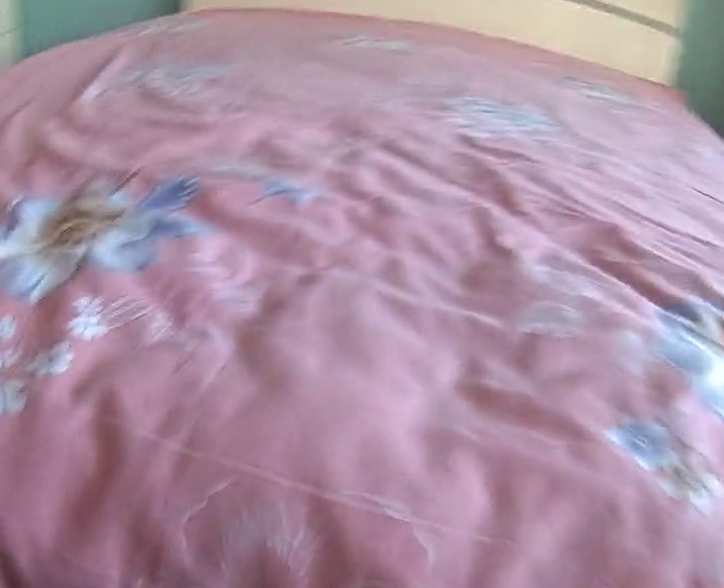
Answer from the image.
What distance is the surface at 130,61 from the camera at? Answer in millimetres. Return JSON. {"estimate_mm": 1199}
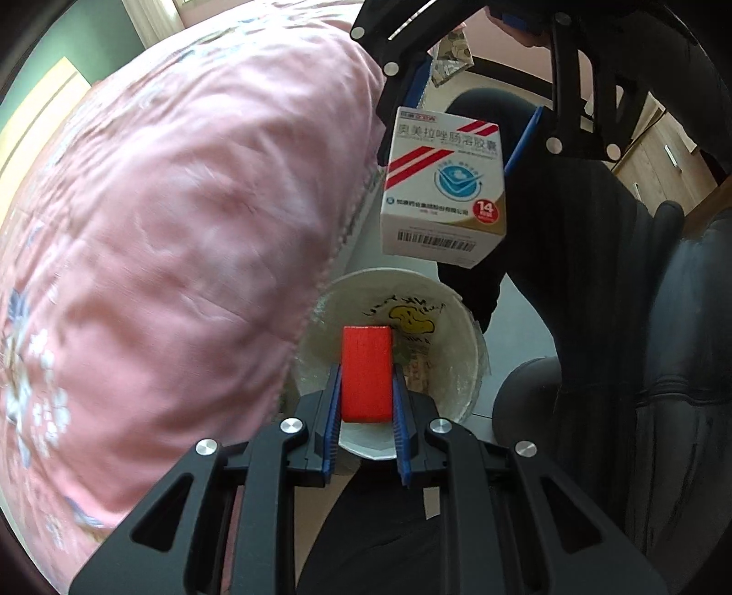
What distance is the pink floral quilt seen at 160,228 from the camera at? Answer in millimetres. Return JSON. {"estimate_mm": 130}
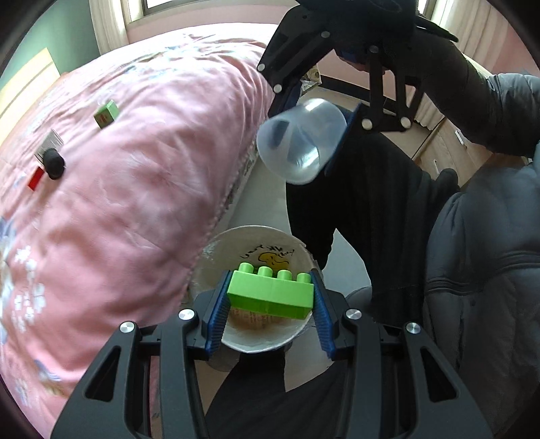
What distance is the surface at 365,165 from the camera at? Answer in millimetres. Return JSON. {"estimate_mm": 301}
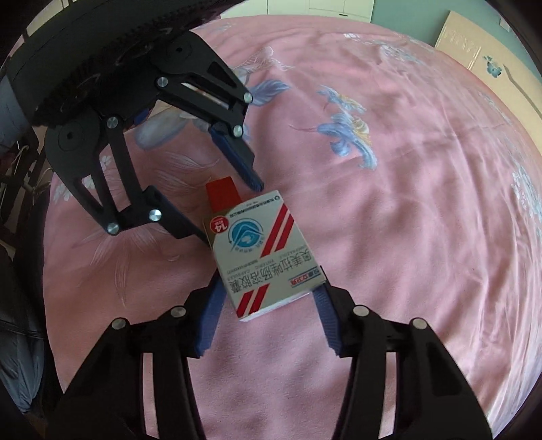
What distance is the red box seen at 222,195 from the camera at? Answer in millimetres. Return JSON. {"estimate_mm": 138}
